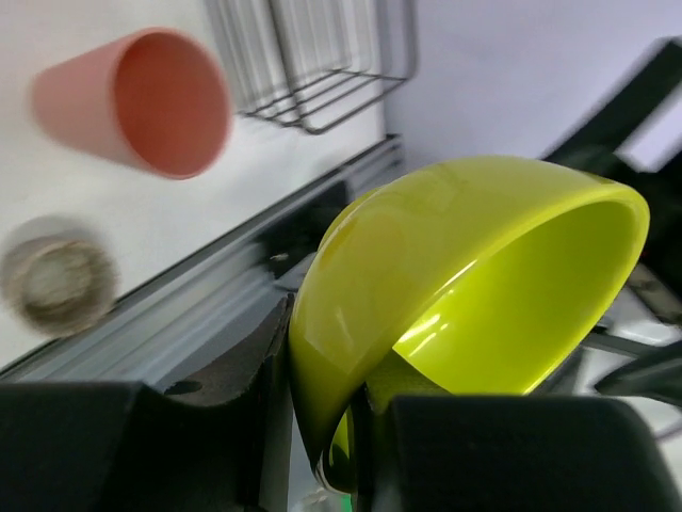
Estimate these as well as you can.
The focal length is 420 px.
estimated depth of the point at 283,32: 47.9 centimeters
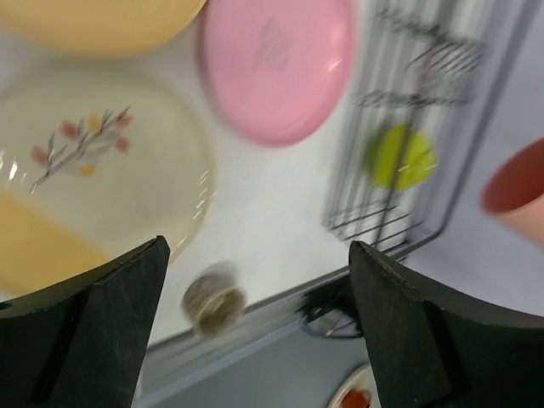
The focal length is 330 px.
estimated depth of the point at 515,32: 63.2 centimeters
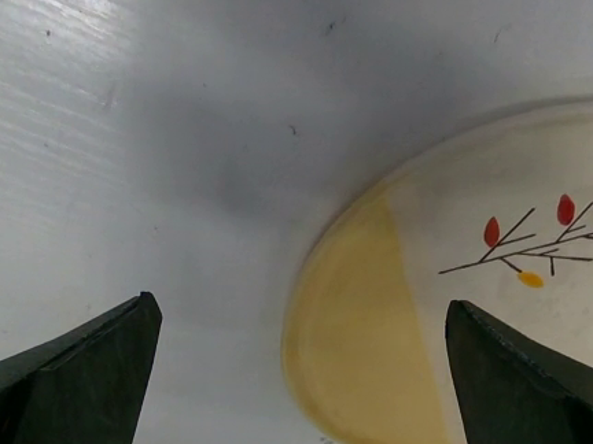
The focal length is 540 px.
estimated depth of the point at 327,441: 28.1 centimeters
